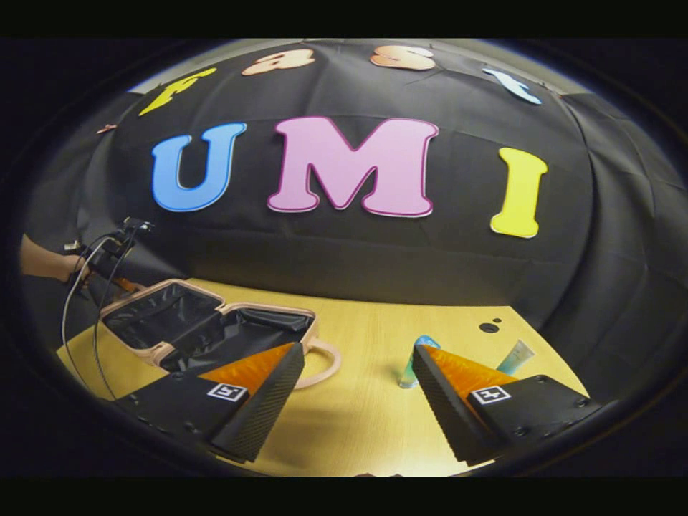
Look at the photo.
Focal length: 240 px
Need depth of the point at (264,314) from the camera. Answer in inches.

18.2 in

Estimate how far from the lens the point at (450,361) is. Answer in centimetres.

10.6 cm

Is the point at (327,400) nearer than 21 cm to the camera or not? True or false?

false

